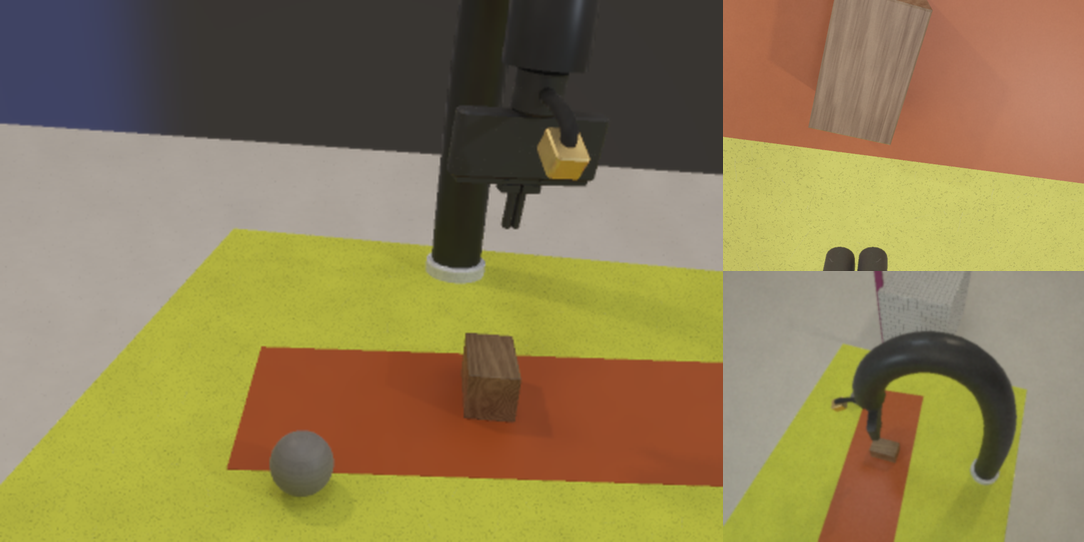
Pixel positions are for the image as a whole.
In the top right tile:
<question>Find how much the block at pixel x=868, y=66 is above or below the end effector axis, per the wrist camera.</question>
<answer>On the wrist cam picture, the block at pixel x=868, y=66 is away from where the fingers aim, vertically, by 0.013 metres up.</answer>
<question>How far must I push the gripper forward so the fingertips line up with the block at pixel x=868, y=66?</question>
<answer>Only counting the approach direction, the block at pixel x=868, y=66 is forward of the fingertip plane by 0.145 metres.</answer>
